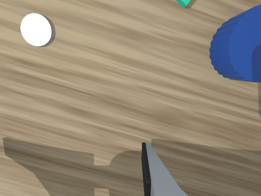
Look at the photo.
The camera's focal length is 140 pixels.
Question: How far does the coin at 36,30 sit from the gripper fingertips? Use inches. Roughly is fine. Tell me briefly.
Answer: Straight-line range from the fingertips to the coin at 36,30: 3in.

